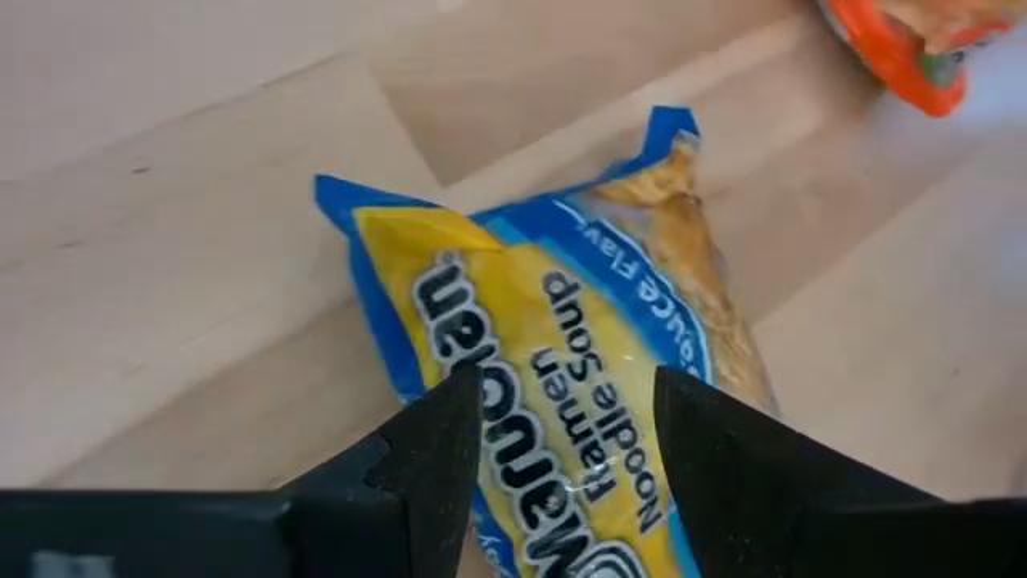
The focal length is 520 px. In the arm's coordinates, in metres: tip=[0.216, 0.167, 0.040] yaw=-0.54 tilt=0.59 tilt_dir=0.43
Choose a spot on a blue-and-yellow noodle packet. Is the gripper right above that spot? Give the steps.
Blue-and-yellow noodle packet: pixel (562, 289)
Where the gripper would land: (542, 382)
Gap right in the image ≈ 0.006 m
Gap up in the image ≈ 0.022 m
Image right, in the arm's axes = (cos(yaw), sin(yaw)) = (cos(-0.54), sin(-0.54)) = (0.858, -0.514)
Image up, in the arm's axes = (-sin(yaw), cos(yaw)) = (0.514, 0.858)
Move = gap right × image right + gap up × image up = 0.006 × (0.858, -0.514) + 0.022 × (0.514, 0.858) = (0.016, 0.016) m
Target = tip + move = (0.216, 0.167) + (0.016, 0.016) = (0.232, 0.183) m
Distance to move = √(0.016² + 0.016²) = 0.023 m
Lined up (within 0.02 m)? 0.023 ≥ 0.02, so no
